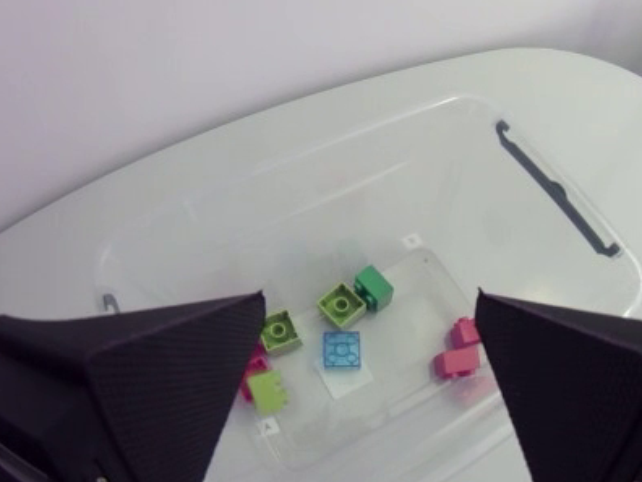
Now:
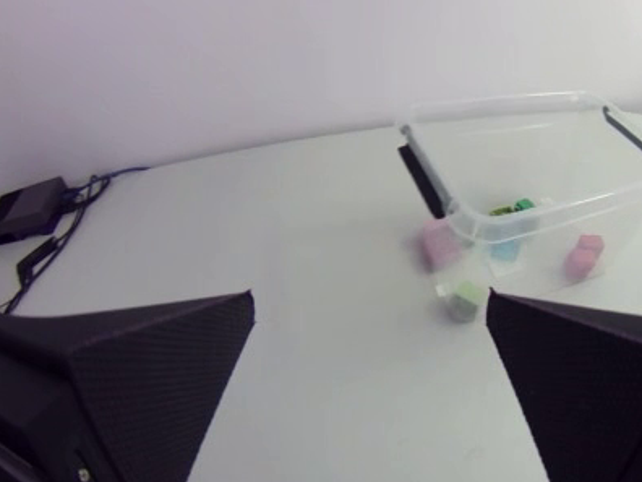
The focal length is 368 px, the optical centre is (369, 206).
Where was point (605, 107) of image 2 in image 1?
[500, 123]
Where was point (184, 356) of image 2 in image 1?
on the gripper
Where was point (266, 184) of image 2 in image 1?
[57, 267]
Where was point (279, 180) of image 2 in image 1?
[69, 260]
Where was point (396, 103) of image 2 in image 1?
[193, 102]
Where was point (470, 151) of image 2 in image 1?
[250, 252]
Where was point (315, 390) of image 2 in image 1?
out of view
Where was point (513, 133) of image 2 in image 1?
[322, 202]
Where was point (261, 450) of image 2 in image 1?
out of view
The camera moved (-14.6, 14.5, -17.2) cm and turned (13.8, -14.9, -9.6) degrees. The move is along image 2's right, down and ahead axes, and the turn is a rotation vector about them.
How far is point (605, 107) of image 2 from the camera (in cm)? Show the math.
Same point in image 1: (500, 123)
Lens distortion: too large to triangulate
Depth ≈ 39.1 cm
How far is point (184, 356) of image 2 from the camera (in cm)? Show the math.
Same point in image 1: it moves with the camera, so can't triangulate
Depth ≈ 6.6 cm
